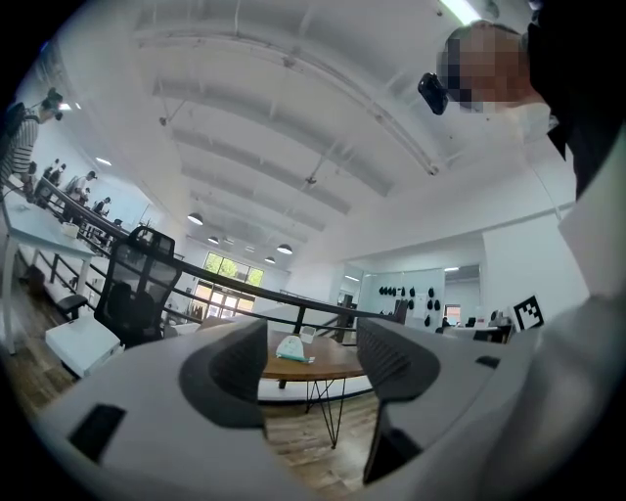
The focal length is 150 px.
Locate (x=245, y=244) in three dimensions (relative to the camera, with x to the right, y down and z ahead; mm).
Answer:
(-3158, -181, 6363)

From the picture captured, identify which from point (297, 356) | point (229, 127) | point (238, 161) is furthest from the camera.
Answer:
point (238, 161)

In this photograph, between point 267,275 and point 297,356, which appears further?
point 267,275

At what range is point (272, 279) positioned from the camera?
653.7cm

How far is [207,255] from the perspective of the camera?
576.9 centimetres

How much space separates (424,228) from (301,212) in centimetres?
397.8

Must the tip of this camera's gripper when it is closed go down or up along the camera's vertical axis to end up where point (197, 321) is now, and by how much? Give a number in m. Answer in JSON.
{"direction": "down", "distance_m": 0.551}

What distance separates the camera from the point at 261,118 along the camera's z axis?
2.07 metres

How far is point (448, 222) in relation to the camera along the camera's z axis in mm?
1685

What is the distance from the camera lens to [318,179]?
11.772 ft

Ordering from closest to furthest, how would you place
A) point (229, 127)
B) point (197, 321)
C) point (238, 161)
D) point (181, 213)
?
1. point (197, 321)
2. point (229, 127)
3. point (238, 161)
4. point (181, 213)

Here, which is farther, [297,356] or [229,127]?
[229,127]

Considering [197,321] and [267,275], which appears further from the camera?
[267,275]

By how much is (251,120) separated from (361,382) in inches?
166.26

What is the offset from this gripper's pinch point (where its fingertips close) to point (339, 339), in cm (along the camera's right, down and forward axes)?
(57.4, 200.3, 287.5)

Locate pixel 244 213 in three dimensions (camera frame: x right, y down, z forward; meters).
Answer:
(-2.833, -1.391, 5.546)

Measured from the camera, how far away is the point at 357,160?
2.73 meters

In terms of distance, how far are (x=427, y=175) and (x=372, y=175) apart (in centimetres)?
117.2

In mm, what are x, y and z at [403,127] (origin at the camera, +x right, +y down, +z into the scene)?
(1305, -1762, 1589)

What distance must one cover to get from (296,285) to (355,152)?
516.7cm

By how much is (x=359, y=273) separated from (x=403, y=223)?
115.49 inches

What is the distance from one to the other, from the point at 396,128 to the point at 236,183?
470.3 cm

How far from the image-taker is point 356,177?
2851 mm

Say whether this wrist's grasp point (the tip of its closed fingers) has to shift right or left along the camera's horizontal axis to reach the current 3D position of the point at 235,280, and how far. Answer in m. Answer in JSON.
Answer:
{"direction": "left", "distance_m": 0.655}

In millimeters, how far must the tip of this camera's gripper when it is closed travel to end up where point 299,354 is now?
751

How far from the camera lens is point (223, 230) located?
19.747ft

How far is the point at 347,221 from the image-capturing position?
4.35 meters
